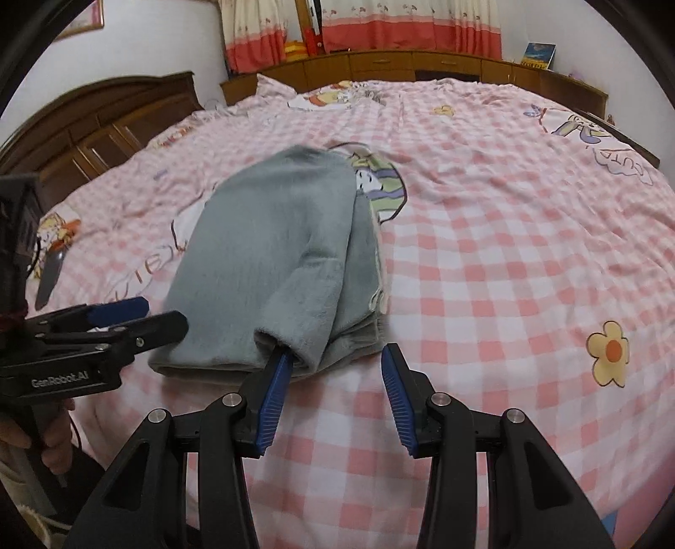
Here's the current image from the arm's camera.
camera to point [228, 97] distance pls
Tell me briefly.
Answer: 174.3 cm from the camera.
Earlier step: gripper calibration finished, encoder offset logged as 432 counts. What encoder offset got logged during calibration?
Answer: 432 counts
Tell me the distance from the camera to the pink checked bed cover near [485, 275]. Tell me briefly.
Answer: Around 17.7 cm.
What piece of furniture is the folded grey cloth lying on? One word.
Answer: Bed
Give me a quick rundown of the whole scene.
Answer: A folded grey cloth item sits on a bed with a pink and white checked cover that has cartoon and flower prints. Black gripper jaws with blue pads are in the foreground, and a second gripper held by a hand is at the left. Wooden furniture and red and white patterned curtains are in the background.
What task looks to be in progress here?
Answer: Folding a grey garment or cloth
